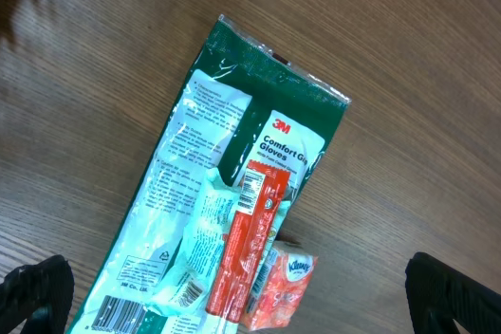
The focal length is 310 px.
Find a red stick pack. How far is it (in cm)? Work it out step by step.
Location: (266, 178)
Edges: (220, 316), (270, 166)
Span in the image = √((270 − 220)² + (316 − 166)²) = 158 px
Real span ≈ 11.9 cm
Depth = focal length × real span / span in the image = 310 × 11.9 / 158 = 23.3 cm
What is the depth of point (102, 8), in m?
0.232
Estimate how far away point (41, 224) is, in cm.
24.1
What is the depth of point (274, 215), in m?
0.231
